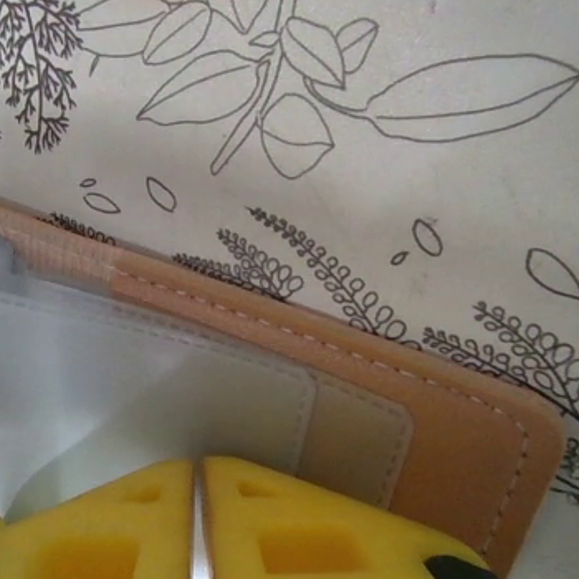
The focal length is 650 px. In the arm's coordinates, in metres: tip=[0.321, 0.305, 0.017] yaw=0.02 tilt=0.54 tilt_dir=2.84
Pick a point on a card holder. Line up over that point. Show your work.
Card holder: at (407, 432)
Going straight down, the gripper lands at: (215, 472)
Offset right in the picture: about 0.027 m
Offset up in the picture: about 0.015 m
Picture right, in the arm's axes = (cos(yaw), sin(yaw)) = (cos(0.02), sin(0.02)) = (1.000, 0.020)
Picture up, in the arm's axes = (-sin(yaw), cos(yaw)) = (-0.020, 1.000)
Move = offset right * picture right + offset up * picture up = 0.027 * (1.000, 0.020) + 0.015 * (-0.020, 1.000) = (0.027, 0.016) m
Target = tip + move = (0.321, 0.305) + (0.027, 0.016) = (0.348, 0.321) m
Distance to move = sqrt(0.027^2 + 0.016^2) = 0.031 m
Lined up already (within 0.02 m)? 0.031 >= 0.02, so no
